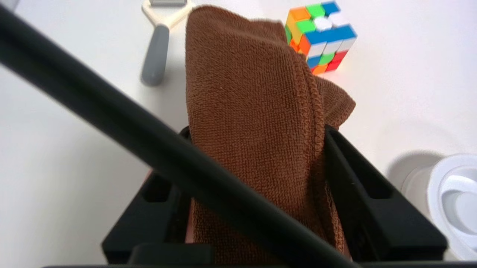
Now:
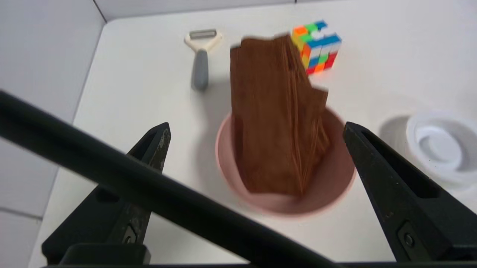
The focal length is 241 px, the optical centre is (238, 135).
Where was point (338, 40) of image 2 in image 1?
[352, 36]
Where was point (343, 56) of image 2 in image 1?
[353, 55]
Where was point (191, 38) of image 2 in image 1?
[152, 6]
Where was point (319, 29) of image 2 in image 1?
[326, 16]
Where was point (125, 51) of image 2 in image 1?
[59, 14]
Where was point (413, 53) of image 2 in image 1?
[446, 61]
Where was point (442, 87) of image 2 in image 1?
out of view
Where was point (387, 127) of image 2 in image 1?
[399, 167]
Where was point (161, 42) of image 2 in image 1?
[111, 6]
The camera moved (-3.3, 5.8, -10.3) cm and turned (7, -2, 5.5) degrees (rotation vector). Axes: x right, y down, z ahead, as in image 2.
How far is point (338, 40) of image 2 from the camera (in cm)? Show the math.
In image 1: (352, 36)
Lens distortion: small
With the camera's turn undone = (352, 36) rotated by (-7, 2, -5.5) degrees = (349, 57)
Shift in y = 57 - 40 = 17 px
Pixels from centre = 57 - 135 = -78 px
Depth = (focal length * move down - pixels from centre * move ahead) / shift = (241 * 5.8 - (-78) * (-10.3)) / 17 = (1397.8 - 803.4) / 17 = 594.4 / 17 = 35.0 cm
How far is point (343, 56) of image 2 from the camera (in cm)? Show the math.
In image 1: (353, 55)
Lens distortion: small
With the camera's turn undone = (353, 55) rotated by (-7, 2, -5.5) degrees = (353, 75)
Shift in y = 75 - 56 = 19 px
Pixels from centre = 75 - 135 = -60 px
Depth = (focal length * move down - pixels from centre * move ahead) / shift = (241 * 5.8 - (-60) * (-10.3)) / 19 = (1397.8 - 618) / 19 = 779.8 / 19 = 41.0 cm
